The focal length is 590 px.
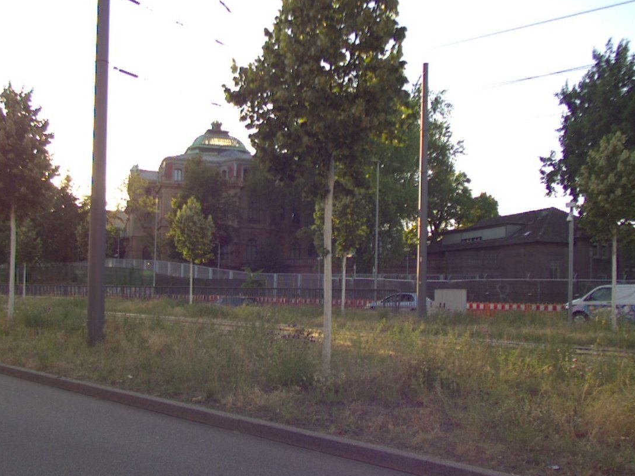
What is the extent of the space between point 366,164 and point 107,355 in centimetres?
520

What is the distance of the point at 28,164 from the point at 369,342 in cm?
923

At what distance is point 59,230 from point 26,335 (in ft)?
198

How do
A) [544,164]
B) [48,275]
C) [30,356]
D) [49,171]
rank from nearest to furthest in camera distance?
[30,356], [49,171], [544,164], [48,275]

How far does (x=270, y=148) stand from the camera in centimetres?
803

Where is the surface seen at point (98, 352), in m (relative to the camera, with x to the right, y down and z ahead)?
(-3.85, 1.95, 9.92)

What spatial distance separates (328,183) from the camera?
8.29 metres

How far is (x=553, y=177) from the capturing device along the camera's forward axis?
43878 millimetres

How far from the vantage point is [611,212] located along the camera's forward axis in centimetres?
1844

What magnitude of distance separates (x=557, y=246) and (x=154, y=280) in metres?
39.7

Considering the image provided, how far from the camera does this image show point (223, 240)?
2790 inches

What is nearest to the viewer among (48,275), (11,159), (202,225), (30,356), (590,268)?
(30,356)

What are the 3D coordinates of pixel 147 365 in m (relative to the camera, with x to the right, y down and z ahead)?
(-2.49, 1.81, 8.32)

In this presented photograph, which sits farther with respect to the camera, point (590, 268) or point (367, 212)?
point (590, 268)

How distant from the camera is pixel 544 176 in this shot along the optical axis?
4480 cm

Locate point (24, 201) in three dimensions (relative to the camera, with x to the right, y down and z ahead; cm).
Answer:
(-711, -86, 1371)

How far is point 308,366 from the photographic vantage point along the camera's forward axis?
304 inches

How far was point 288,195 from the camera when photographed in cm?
7293

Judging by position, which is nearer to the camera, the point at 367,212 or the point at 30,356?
the point at 30,356

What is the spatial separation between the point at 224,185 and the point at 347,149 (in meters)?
69.7

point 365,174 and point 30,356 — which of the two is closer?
point 365,174

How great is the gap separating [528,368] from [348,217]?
50.2 feet

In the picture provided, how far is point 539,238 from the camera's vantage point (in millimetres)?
59553
